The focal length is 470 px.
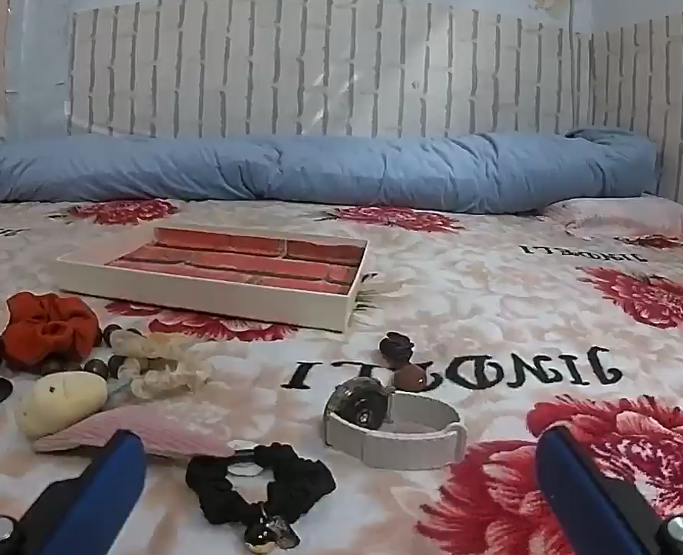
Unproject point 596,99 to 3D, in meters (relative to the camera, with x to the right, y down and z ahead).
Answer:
(0.908, -0.639, 1.423)

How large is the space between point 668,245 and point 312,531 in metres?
1.087

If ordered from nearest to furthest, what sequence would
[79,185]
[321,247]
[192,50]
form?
[321,247] → [79,185] → [192,50]

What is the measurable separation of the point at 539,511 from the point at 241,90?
1485mm

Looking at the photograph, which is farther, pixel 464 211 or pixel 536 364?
pixel 464 211

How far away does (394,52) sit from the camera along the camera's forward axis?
1.410 m

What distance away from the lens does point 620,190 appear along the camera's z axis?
3.409 feet

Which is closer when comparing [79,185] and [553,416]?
[553,416]

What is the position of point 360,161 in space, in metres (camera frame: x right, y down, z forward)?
(0.045, -0.279, 1.109)

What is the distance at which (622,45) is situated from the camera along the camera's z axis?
1.219 meters

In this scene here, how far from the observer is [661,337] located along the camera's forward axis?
0.430 meters

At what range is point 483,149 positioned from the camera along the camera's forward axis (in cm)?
113.7

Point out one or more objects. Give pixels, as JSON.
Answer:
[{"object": "black scrunchie", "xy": [261, 482]}, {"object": "watch", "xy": [391, 421]}]

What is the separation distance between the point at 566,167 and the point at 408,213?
0.426 meters

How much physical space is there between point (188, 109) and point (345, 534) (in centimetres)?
150.0

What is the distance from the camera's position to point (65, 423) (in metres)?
0.205

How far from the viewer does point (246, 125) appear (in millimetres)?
1462

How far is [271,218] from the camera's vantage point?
35.54 inches
